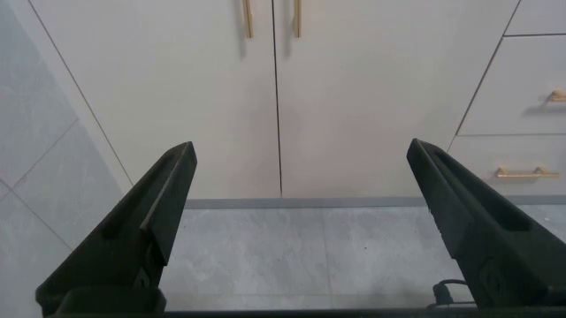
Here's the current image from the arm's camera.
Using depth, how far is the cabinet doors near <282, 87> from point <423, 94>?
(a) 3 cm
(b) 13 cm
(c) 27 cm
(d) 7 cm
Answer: (c)
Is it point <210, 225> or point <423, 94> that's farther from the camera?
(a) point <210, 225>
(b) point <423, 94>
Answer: (a)
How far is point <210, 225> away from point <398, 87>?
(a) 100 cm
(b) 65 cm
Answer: (b)
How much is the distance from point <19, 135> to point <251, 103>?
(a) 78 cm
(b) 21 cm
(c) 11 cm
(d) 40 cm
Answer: (d)
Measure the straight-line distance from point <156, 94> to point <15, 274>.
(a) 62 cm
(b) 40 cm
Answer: (b)
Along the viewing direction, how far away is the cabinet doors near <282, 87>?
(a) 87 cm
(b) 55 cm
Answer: (b)
